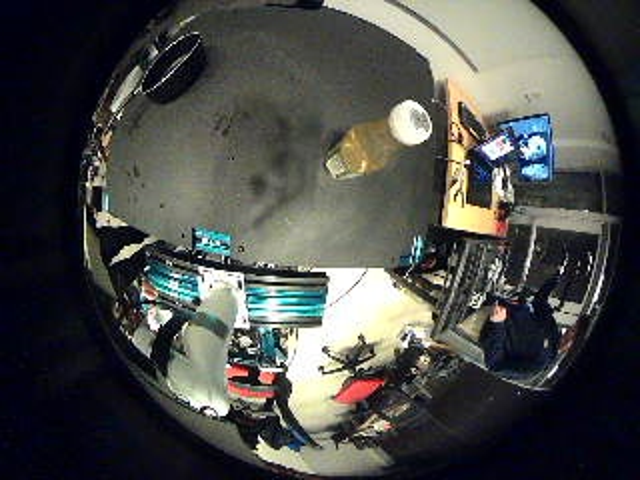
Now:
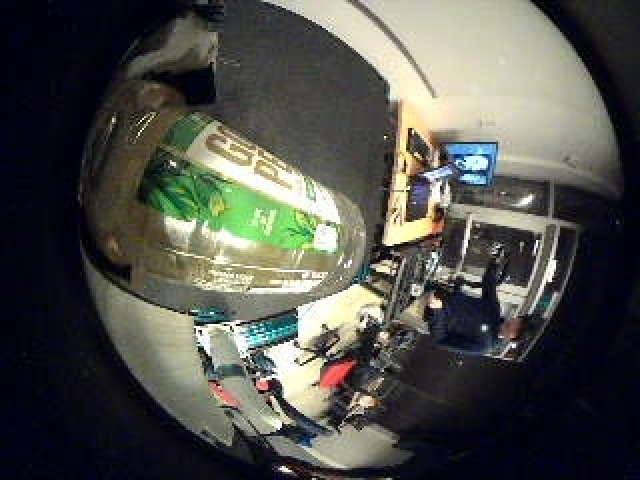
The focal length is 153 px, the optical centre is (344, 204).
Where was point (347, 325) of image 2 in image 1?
[386, 341]
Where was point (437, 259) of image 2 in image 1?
[500, 267]
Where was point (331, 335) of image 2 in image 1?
[366, 348]
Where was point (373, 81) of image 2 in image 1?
[411, 56]
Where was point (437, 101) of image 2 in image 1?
[479, 75]
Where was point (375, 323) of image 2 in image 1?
[418, 344]
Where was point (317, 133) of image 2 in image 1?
[359, 83]
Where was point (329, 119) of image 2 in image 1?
[370, 75]
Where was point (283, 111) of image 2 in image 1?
[326, 64]
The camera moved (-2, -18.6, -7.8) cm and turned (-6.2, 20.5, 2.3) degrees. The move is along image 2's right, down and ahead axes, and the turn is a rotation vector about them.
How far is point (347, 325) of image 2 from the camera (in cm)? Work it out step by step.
Same point in image 1: (386, 341)
Lens distortion: too large to triangulate
Estimated depth: about 189.0 cm
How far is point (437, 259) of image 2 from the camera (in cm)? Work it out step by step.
Same point in image 1: (500, 267)
Lens distortion: too large to triangulate
Estimated depth: about 117.6 cm
